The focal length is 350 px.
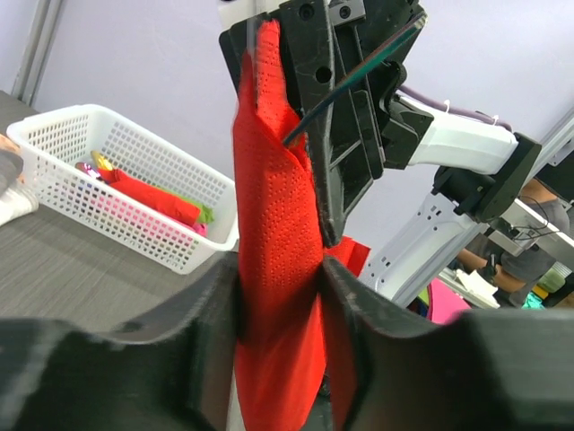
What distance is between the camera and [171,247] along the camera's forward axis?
54.6 cm

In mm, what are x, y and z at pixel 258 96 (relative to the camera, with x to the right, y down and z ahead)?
(-9, -38, 110)

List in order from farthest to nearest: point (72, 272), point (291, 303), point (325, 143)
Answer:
point (72, 272)
point (325, 143)
point (291, 303)

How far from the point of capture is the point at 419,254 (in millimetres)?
522

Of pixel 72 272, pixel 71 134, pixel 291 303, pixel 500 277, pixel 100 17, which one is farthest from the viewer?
pixel 500 277

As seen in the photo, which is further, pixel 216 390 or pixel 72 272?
pixel 72 272

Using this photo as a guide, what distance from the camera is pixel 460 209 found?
48.2cm

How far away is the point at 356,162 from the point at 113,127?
0.638 metres

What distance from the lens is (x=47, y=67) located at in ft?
2.473

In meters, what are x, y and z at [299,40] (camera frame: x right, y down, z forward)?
(0.005, -0.085, 0.168)

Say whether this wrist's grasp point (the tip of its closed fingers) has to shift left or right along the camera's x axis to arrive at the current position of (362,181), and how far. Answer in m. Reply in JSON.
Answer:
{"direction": "right", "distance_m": 0.044}

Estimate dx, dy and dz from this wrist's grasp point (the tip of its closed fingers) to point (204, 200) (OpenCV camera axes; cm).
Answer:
(-17.2, -5.4, 59.5)

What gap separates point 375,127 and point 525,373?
7.18 inches

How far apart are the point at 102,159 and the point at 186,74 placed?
0.249 metres

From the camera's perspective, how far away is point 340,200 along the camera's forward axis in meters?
0.163

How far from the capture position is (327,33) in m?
0.166

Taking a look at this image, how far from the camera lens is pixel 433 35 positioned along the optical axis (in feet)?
2.262

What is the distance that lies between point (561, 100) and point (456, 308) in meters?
0.566

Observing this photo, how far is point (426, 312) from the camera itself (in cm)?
91.1

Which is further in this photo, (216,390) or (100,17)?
(100,17)

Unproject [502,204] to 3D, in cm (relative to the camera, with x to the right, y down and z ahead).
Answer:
(29.2, -1.8, 47.5)

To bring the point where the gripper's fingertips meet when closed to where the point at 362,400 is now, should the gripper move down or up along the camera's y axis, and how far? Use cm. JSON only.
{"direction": "down", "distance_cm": 1.8}

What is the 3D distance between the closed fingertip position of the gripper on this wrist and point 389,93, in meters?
0.193

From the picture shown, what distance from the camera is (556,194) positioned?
870mm

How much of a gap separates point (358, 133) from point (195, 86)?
65.9 cm

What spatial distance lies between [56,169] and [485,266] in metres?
1.537
